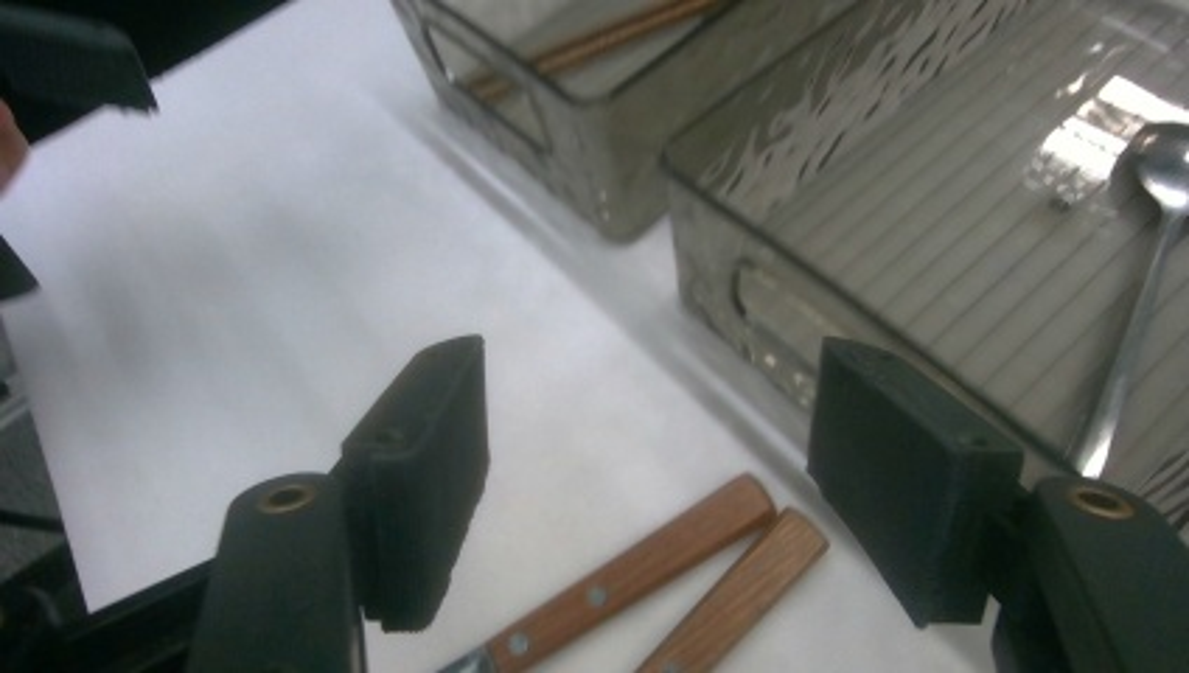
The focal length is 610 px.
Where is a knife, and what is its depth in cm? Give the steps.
Position in the image: (736, 511)
Edges: (595, 569), (622, 609)
Span in pixels = √((622 − 595)² + (609 − 569)²) = 48 px
Real span ≈ 1.4 cm
Depth = focal length × real span / span in pixels = 610 × 1.4 / 48 = 17.8 cm
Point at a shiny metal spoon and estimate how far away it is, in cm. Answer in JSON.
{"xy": [1156, 147], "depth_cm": 23.3}
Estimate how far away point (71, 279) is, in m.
0.30
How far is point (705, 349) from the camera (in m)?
0.23
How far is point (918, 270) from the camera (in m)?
0.23
